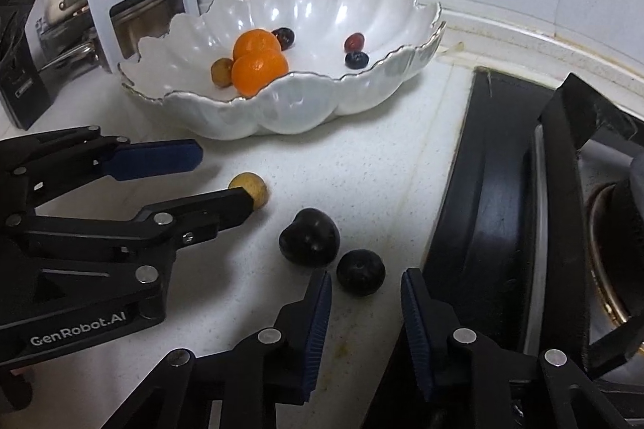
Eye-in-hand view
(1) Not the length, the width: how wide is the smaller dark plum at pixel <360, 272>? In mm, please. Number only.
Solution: 22
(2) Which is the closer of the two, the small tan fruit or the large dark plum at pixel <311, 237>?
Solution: large dark plum
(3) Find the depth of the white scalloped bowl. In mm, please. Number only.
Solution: 157
